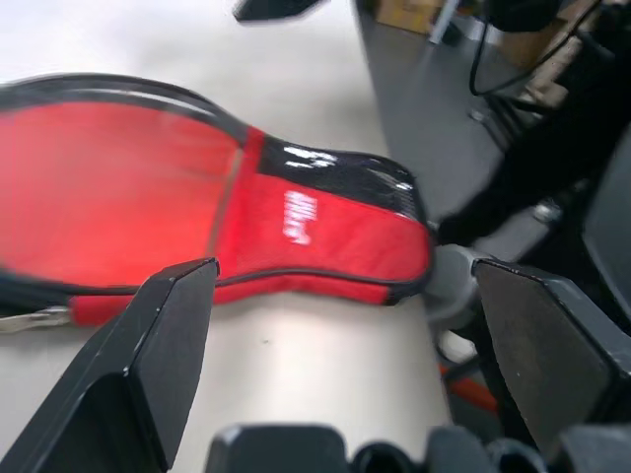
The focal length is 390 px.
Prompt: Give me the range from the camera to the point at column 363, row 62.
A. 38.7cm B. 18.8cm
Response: A

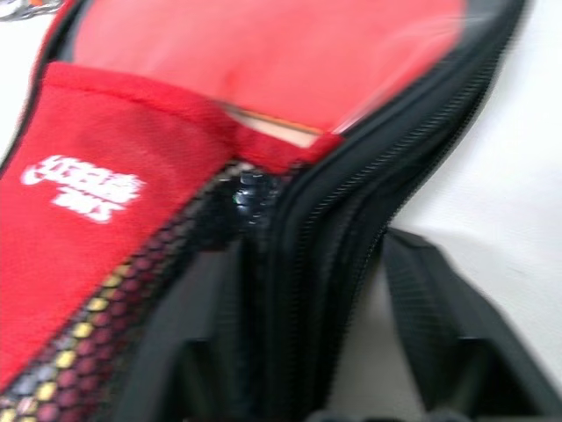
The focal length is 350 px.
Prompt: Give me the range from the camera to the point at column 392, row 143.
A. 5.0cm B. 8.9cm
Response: B

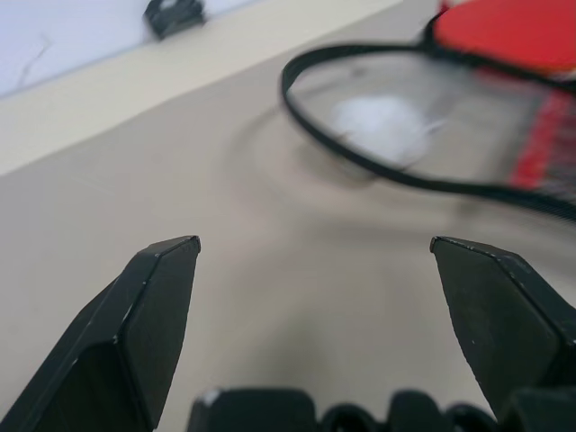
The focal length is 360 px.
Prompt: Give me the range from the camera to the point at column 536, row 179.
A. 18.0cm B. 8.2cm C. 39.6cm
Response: A

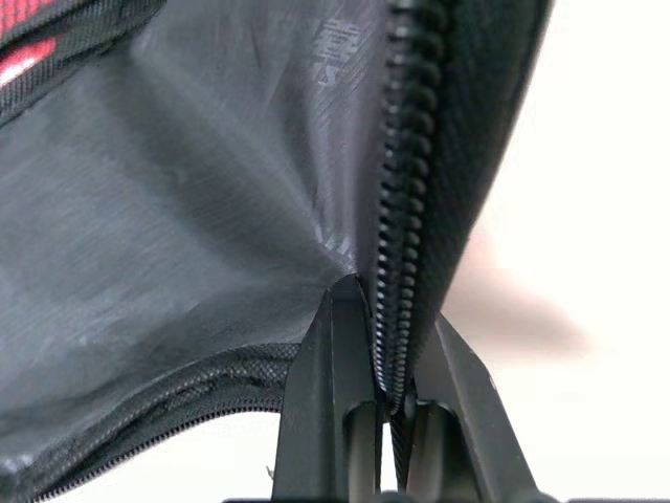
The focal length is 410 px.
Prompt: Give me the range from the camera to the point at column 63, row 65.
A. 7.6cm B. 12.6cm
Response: B

